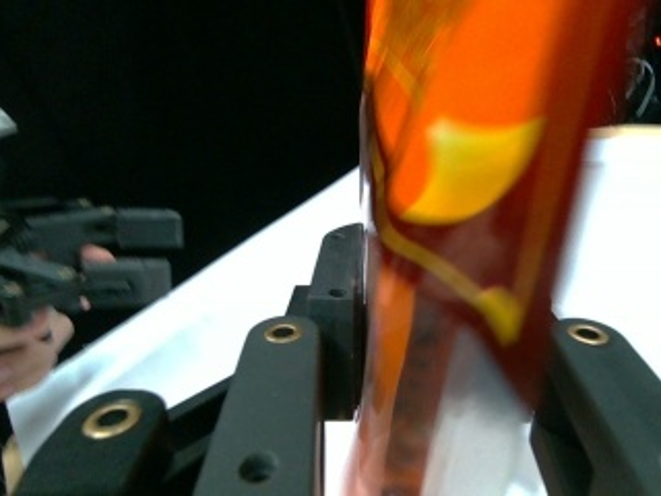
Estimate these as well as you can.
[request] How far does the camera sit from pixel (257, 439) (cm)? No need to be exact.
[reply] About 5 centimetres
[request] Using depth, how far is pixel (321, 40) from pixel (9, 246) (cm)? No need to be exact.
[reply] About 105 centimetres
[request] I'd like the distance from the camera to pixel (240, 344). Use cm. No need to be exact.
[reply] About 33 centimetres
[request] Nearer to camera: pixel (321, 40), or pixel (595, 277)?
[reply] Pixel (595, 277)
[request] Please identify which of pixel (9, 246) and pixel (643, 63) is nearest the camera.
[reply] Pixel (9, 246)
